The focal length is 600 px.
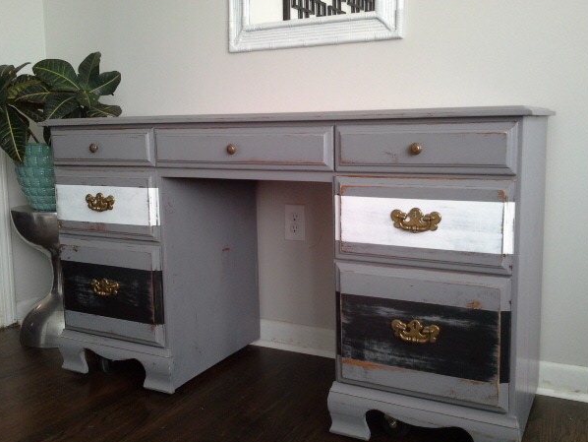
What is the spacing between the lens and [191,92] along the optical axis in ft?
7.06

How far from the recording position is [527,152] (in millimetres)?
1280

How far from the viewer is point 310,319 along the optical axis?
2.05 meters

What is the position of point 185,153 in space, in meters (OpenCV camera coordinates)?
(-0.29, -0.18, 1.61)

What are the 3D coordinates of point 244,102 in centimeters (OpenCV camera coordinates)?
(-17, -40, 205)

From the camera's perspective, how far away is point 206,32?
2091 mm

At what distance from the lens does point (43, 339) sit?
2186mm

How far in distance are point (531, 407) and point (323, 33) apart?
48.9 inches

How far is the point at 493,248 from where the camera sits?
1257mm

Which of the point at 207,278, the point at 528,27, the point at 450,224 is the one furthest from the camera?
the point at 207,278

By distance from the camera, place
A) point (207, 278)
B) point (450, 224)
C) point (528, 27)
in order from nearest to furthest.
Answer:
1. point (450, 224)
2. point (528, 27)
3. point (207, 278)

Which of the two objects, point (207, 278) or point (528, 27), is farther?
point (207, 278)

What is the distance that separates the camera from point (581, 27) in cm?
154

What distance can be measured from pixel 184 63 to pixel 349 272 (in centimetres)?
114

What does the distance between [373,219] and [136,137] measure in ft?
2.40

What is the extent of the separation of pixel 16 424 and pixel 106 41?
1.44m

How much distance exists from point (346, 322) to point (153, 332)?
2.01 feet

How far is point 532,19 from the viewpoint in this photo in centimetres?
158

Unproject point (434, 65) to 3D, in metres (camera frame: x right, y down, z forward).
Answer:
(0.40, -0.45, 1.72)

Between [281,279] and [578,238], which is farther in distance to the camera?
[281,279]

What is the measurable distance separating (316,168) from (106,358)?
0.98 m

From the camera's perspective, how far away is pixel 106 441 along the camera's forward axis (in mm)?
1495

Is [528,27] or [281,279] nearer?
[528,27]
